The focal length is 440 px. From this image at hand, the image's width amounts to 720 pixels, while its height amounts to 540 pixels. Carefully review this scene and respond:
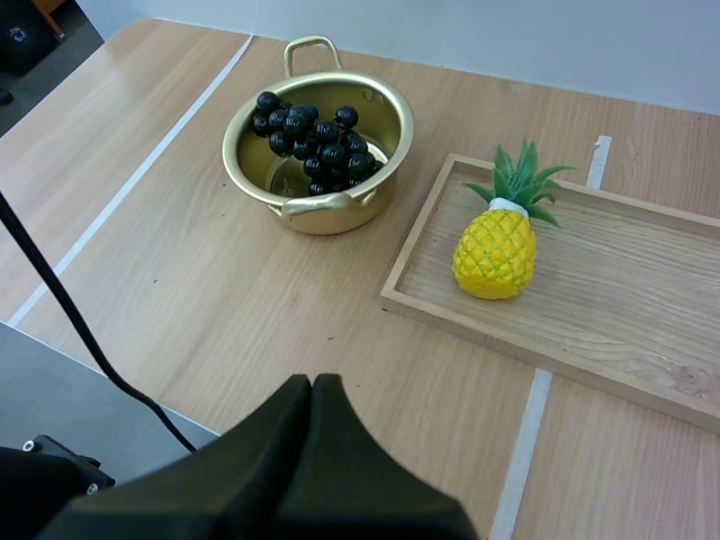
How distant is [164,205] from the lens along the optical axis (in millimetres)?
453

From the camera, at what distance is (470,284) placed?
0.32 m

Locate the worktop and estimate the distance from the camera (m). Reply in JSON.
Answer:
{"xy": [226, 282], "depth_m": 0.396}

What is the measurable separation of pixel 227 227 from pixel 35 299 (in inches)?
7.65

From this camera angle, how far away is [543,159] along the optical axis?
0.42 m

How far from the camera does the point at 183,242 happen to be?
425 millimetres

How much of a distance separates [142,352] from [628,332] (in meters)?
0.39

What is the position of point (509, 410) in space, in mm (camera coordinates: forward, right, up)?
(312, 105, -98)

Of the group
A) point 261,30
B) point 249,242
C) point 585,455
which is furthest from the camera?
point 261,30

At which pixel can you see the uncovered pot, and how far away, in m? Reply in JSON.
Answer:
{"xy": [388, 113], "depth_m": 0.404}

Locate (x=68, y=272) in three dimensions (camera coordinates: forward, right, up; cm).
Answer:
(42.4, -29.0, 0.1)

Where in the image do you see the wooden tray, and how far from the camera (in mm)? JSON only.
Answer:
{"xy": [630, 326], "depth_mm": 323}

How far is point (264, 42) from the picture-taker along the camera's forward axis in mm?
577

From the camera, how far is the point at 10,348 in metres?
0.93

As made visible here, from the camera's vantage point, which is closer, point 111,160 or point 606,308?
point 606,308

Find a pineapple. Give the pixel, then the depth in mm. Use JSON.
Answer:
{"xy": [495, 253], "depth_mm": 301}

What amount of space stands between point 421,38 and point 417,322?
1.101 feet

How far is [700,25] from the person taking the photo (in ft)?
1.22

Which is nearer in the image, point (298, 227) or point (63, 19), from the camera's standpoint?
point (298, 227)

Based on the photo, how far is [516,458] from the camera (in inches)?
11.66

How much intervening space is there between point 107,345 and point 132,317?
0.101 ft
